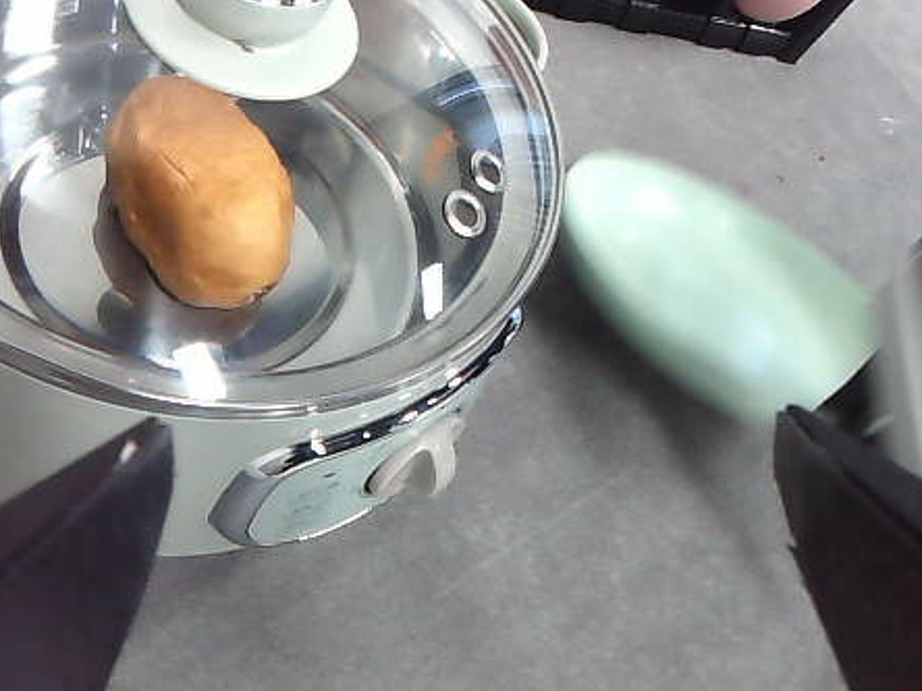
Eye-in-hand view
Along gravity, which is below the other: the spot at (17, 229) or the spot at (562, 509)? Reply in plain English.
Of the spot at (17, 229) and the spot at (562, 509), the spot at (562, 509) is lower.
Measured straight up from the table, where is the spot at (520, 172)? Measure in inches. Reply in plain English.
Relative to the table, the height of the spot at (520, 172) is 5.1 in.
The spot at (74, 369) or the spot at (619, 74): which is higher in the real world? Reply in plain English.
Of the spot at (74, 369) and the spot at (619, 74), the spot at (74, 369) is higher.
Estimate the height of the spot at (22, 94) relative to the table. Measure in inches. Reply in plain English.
Measured up from the table, the spot at (22, 94) is at 2.5 in.
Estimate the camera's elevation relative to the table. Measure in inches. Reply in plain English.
The lens's height over the table is 14.8 in.
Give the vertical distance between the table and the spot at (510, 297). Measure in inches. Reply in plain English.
The spot at (510, 297) is 5.2 in above the table.
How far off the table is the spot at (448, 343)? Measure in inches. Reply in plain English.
The spot at (448, 343) is 5.1 in above the table.
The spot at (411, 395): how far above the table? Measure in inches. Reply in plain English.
The spot at (411, 395) is 5.1 in above the table.
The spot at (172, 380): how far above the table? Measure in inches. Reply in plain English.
Relative to the table, the height of the spot at (172, 380) is 5.5 in.
